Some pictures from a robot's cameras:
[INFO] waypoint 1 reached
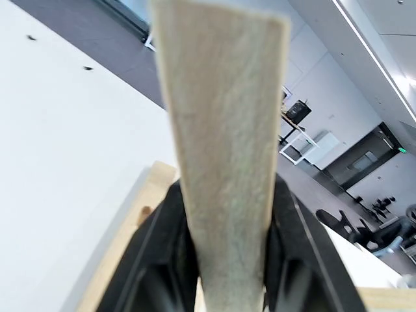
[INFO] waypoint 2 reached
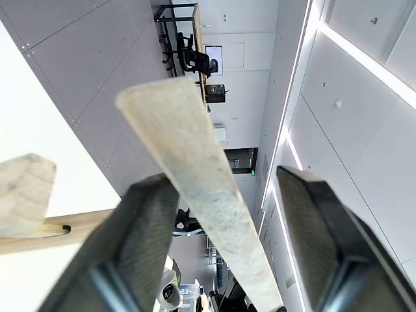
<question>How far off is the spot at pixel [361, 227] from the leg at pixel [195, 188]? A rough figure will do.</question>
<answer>0.06 m.</answer>
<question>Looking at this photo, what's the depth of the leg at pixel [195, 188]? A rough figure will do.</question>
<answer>0.08 m.</answer>
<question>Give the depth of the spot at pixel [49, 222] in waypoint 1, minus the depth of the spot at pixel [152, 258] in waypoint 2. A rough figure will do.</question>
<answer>0.12 m.</answer>
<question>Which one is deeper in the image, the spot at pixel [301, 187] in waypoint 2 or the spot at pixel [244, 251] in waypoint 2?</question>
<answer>The spot at pixel [244, 251] in waypoint 2.</answer>
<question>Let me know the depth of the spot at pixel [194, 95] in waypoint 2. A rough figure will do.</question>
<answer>0.07 m.</answer>
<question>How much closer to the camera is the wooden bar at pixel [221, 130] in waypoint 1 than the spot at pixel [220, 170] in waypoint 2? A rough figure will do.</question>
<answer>0.03 m.</answer>
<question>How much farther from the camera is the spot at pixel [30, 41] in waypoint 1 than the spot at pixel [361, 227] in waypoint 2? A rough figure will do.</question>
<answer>0.30 m.</answer>
